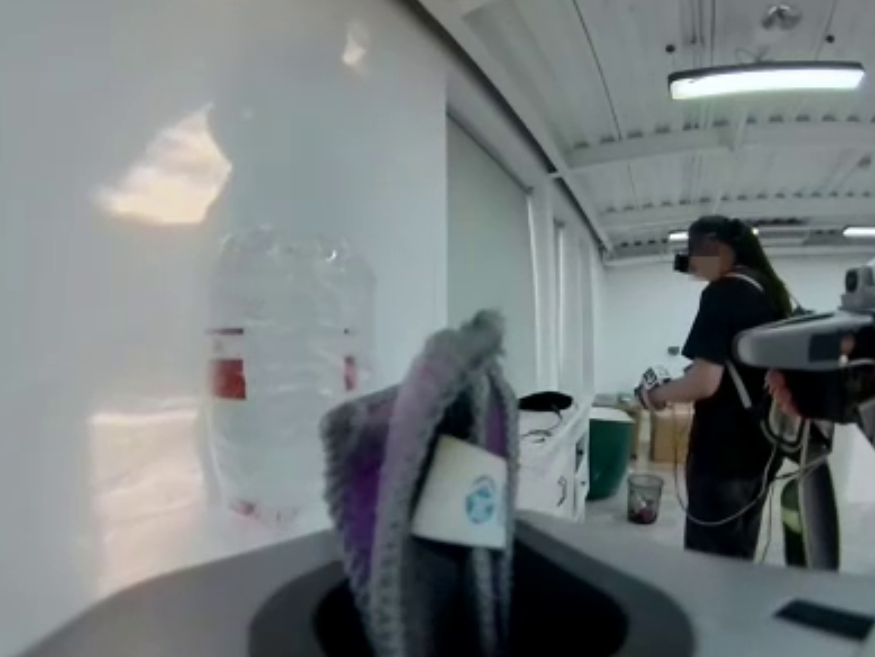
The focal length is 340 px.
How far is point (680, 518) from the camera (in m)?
1.752
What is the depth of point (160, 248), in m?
0.532
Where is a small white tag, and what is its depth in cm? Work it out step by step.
Location: (471, 496)
Edge pixels: (457, 544), (481, 448)
Size in pixels = sqrt((481 - 457)^2 + (544 - 448)^2) = 99 px
Physical size: about 2.2 cm
Distance = focal length * physical size / size in pixels = 340 * 2.2 / 99 = 7.6 cm
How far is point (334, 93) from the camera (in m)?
0.882
